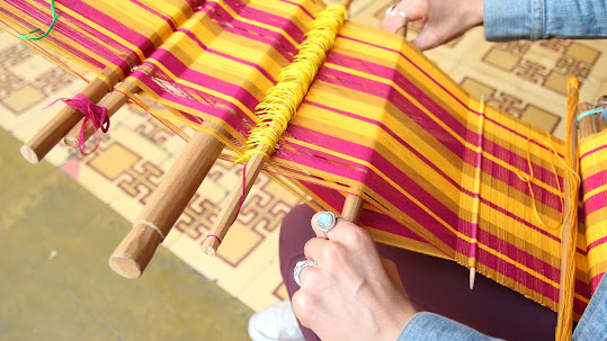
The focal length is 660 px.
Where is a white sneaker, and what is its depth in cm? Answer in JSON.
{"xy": [276, 328], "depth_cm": 116.0}
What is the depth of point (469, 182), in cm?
85.1
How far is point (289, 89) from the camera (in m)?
0.791
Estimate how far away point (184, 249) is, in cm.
130.9
